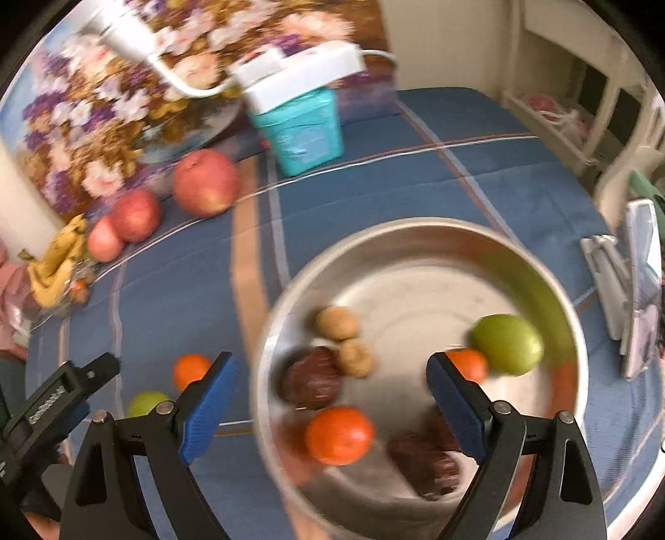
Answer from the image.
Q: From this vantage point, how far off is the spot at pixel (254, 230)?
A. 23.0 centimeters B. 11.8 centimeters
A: A
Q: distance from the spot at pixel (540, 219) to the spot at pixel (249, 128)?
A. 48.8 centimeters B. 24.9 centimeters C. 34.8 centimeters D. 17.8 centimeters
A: C
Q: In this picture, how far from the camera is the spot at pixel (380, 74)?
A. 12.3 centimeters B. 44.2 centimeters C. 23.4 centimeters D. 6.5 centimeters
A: C
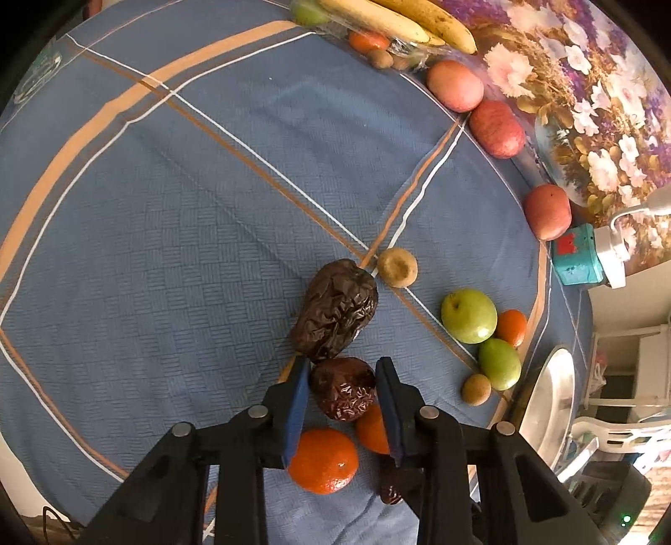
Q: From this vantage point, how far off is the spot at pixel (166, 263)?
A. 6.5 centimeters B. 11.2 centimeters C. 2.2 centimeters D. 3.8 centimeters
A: B
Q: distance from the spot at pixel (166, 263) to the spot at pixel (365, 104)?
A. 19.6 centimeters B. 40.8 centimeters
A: A
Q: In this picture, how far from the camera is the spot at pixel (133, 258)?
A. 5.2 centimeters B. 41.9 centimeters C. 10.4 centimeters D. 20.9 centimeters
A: C
